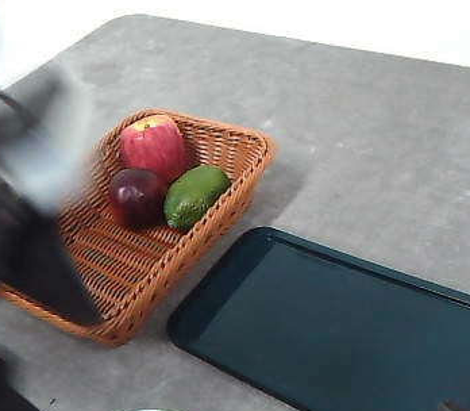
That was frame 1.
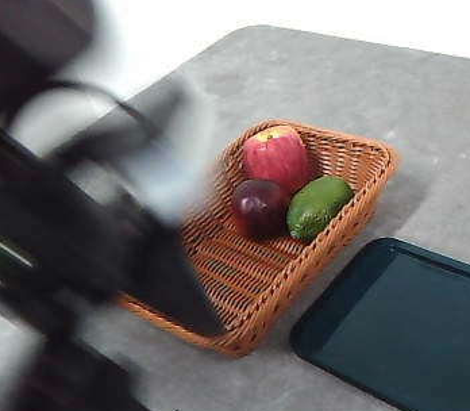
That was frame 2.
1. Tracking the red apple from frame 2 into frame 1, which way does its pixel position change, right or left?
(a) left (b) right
a
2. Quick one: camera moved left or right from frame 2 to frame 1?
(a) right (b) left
a
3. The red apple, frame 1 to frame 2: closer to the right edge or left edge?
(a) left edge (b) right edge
b
